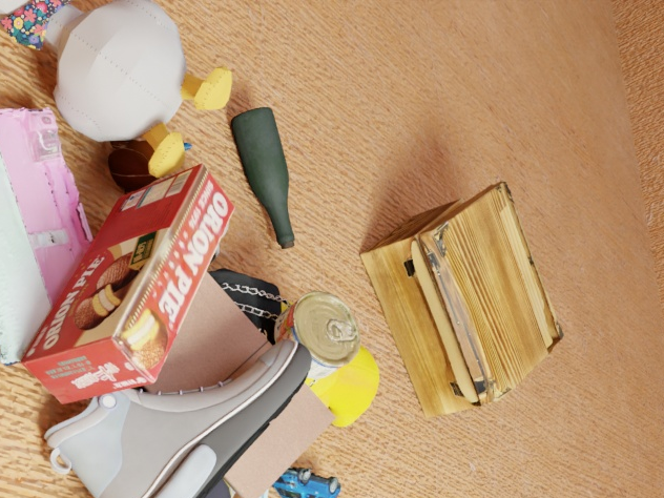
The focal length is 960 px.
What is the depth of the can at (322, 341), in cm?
102.0
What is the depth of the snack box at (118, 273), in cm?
86.9
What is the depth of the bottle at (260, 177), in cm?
120.8
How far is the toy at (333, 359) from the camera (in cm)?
116.9
